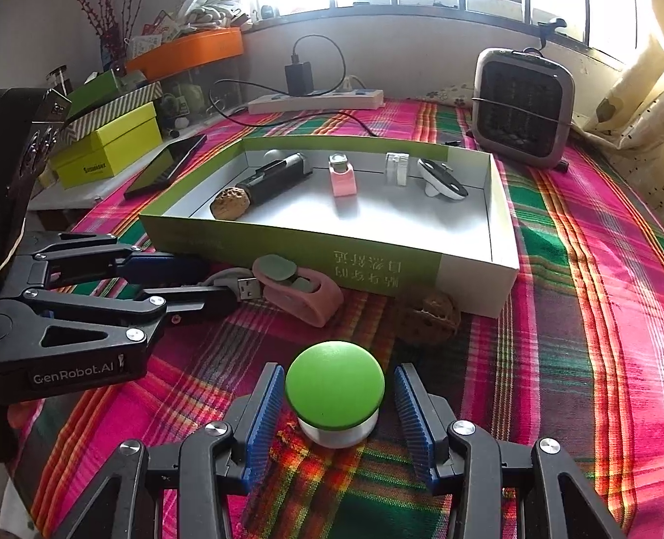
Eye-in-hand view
- So how far away from us is the spot at pixel (x=224, y=398) in this picture?
A: 7.8 cm B: 12.1 cm
- B: 12.1 cm
- In this image, which is closer: the spot at pixel (x=440, y=248) or the spot at pixel (x=329, y=153)?
A: the spot at pixel (x=440, y=248) B: the spot at pixel (x=329, y=153)
- A: the spot at pixel (x=440, y=248)
- Give me the range from the camera to the spot at pixel (x=276, y=537).
A: 19.2 cm B: 12.0 cm C: 7.5 cm
- C: 7.5 cm
